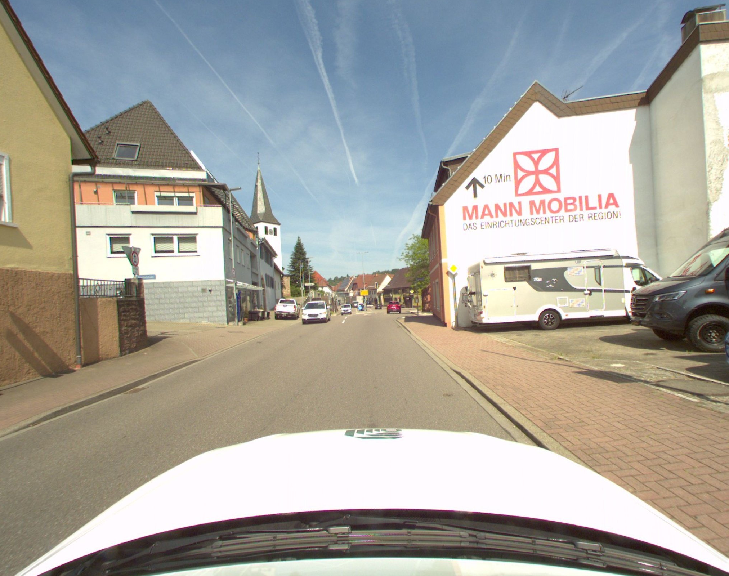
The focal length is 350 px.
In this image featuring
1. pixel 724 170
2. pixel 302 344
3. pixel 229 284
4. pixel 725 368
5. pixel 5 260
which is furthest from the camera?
pixel 229 284

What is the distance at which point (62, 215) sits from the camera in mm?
8801

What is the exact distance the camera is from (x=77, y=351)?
891 cm

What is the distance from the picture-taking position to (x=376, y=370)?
24.0 feet

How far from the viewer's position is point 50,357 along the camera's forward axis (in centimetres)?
815

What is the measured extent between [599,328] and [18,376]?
1622cm

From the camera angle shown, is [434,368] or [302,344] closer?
[434,368]

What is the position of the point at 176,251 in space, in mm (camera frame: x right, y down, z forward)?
(-10838, -2068, 20370)

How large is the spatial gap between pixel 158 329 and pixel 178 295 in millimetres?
3267

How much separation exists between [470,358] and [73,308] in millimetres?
9899

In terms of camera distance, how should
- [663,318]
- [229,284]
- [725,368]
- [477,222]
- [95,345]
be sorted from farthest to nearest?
[229,284], [477,222], [95,345], [663,318], [725,368]

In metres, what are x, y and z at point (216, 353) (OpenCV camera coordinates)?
(-4.89, 2.15, 11.55)

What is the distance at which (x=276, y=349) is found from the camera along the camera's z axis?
11316 millimetres

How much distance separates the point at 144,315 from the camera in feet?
38.9

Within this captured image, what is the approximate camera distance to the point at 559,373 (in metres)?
5.78

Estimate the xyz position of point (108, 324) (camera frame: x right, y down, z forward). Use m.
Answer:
(-7.29, 1.04, 10.04)

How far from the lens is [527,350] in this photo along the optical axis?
27.9ft

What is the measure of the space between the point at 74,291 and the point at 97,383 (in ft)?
10.4

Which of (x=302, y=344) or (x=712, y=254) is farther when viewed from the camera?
(x=302, y=344)

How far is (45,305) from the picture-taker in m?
8.11

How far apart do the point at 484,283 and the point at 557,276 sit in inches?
112

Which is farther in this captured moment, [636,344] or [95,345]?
[95,345]

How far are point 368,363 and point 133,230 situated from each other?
708 inches
